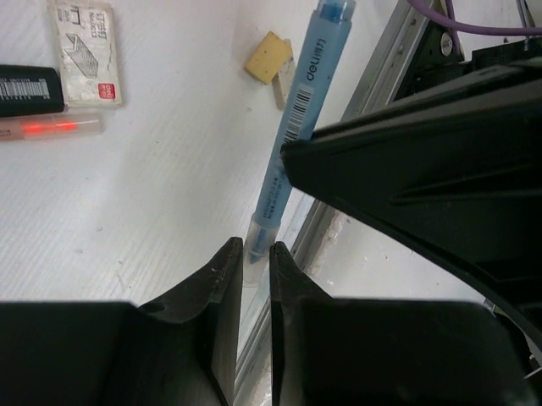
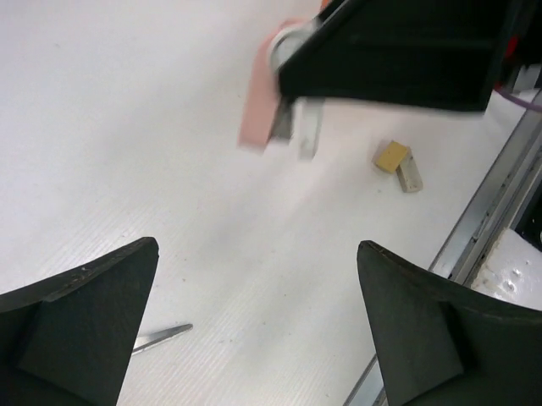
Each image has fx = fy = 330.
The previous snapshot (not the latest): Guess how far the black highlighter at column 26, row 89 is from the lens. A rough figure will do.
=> Looks like 17 cm.
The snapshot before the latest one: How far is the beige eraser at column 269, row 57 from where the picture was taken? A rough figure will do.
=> That's 25 cm.
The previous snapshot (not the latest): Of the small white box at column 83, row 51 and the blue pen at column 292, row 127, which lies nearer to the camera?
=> Going with the blue pen.
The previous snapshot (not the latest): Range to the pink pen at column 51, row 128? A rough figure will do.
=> Looks like 18 cm.
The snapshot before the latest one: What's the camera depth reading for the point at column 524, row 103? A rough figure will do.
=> Close to 8 cm.
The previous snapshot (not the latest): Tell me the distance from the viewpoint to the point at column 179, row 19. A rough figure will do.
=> The point at column 179, row 19 sits about 22 cm away.
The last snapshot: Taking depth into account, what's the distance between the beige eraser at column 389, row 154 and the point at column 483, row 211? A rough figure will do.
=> roughly 14 cm
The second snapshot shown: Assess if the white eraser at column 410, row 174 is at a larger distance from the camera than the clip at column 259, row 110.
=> Yes.
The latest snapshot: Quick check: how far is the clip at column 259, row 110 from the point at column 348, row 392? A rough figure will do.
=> I'd say 29 cm.
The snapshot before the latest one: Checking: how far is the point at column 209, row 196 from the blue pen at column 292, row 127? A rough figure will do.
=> That's roughly 16 cm.
